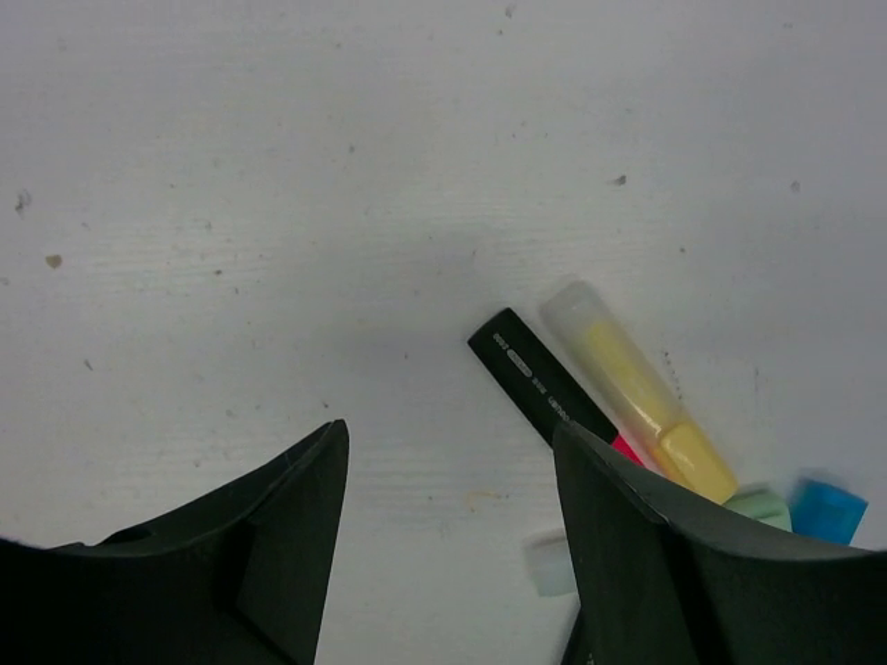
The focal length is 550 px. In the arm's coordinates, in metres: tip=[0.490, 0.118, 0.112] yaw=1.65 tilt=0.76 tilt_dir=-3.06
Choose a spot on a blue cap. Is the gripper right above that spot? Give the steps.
Blue cap: at (828, 509)
Going straight down, the gripper lands at: (453, 356)
Error right in the image ~ 0.167 m
Error up in the image ~ -0.066 m
Image right, in the arm's axes = (cos(yaw), sin(yaw)) = (cos(1.65), sin(1.65)) = (-0.079, 0.997)
Image up, in the arm's axes = (-sin(yaw), cos(yaw)) = (-0.997, -0.079)
Move = error right * image right + error up * image up = 0.167 * (-0.079, 0.997) + (-0.066) * (-0.997, -0.079) = (0.053, 0.172) m
New position = tip + move = (0.490, 0.118) + (0.053, 0.172) = (0.543, 0.290) m
Length of the move = sqrt(0.053**2 + 0.172**2) = 0.180 m
Lined up (within 0.02 m)? 0.180 >= 0.02, so no
